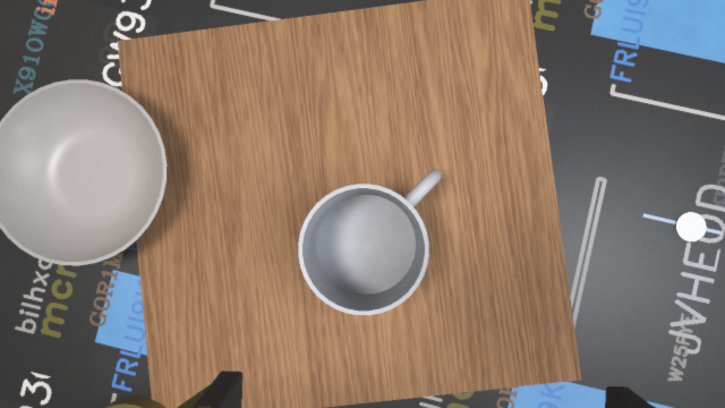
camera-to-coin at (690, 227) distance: 15.6 inches
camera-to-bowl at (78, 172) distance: 16.2 inches
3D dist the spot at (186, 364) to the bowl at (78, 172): 7.7 inches
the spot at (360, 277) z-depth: 15.7 inches
